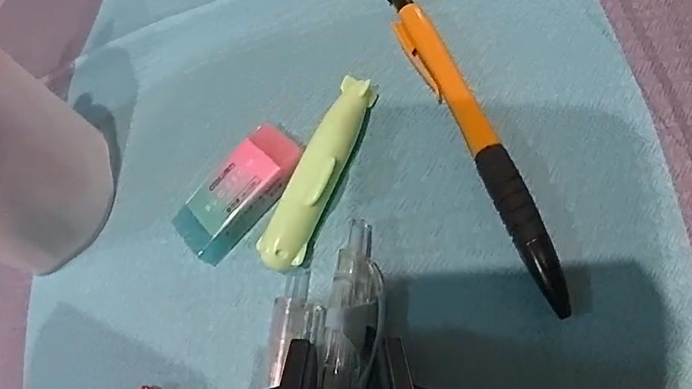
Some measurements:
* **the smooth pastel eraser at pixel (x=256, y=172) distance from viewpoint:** 148 millimeters
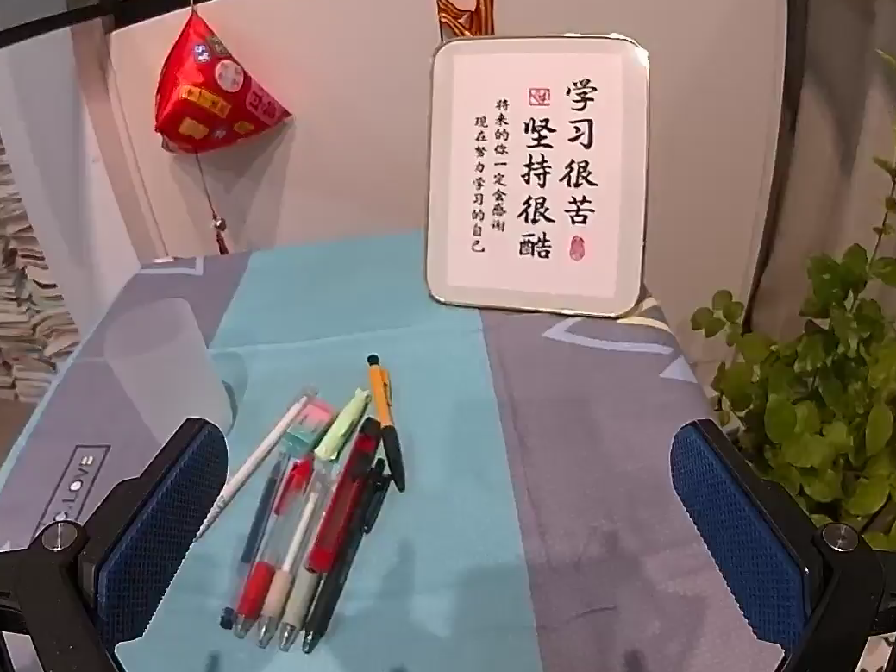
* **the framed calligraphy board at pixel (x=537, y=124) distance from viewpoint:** 440 millimeters
